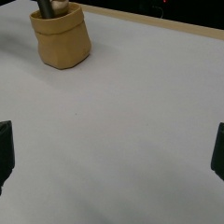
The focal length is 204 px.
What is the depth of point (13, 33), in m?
0.447
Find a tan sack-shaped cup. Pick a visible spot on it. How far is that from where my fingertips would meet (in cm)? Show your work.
Where the fingertips would meet: at (108, 123), depth ≈ 11.2 cm
Tan sack-shaped cup: at (61, 38), depth ≈ 28.3 cm
Forward = object depth - fingertip depth = 28.3 - 11.2 = 17.1 cm
Right of the fingertips ≈ -5.2 cm
Down from the fingertips ≈ -10.9 cm
Distance = sqrt(forward^2 + right^2 + down^2) = sqrt(17.1^2 + (-5.2)^2 + (-10.9)^2) = 20.9 cm
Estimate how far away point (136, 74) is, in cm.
28.7
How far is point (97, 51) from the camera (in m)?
0.345
